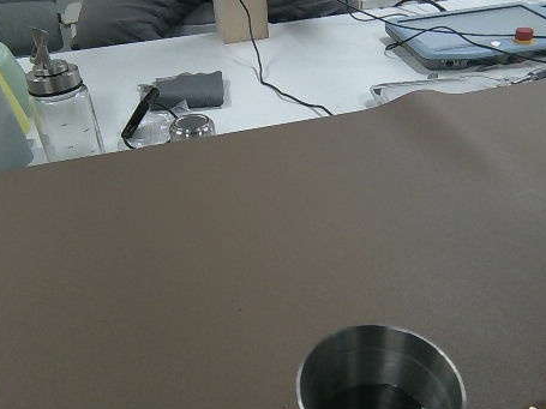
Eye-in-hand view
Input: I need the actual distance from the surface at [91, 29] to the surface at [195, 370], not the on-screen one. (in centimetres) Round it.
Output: Approximately 102 cm.
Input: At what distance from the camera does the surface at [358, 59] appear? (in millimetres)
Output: Approximately 988 mm.
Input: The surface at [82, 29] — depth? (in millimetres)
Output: Approximately 1170 mm.
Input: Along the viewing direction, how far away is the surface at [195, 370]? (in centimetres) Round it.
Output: Approximately 31 cm.
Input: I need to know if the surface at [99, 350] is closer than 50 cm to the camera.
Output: Yes.
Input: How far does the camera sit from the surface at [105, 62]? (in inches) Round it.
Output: Approximately 41 in.
